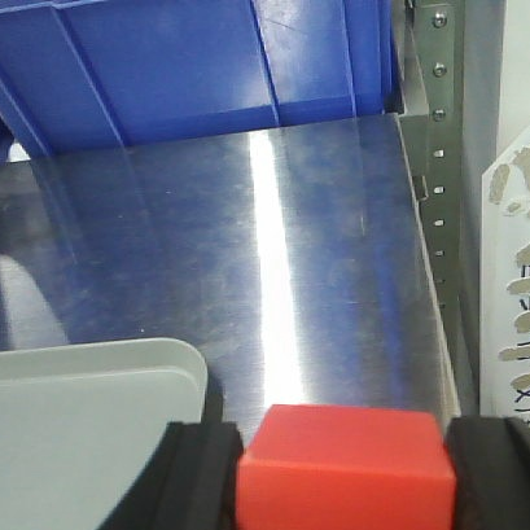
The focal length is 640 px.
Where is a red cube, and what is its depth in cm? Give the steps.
Position in the image: (345, 506)
Edges: (236, 513), (452, 513)
Size in pixels = 452 − 236 = 216 px
Real size ≈ 3.3 cm
Depth = focal length × real size ÷ size in pixels = 640 × 3.3 ÷ 216 = 9.8 cm
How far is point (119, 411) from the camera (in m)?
0.35
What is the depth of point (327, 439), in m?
0.11
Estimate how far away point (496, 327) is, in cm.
96.6
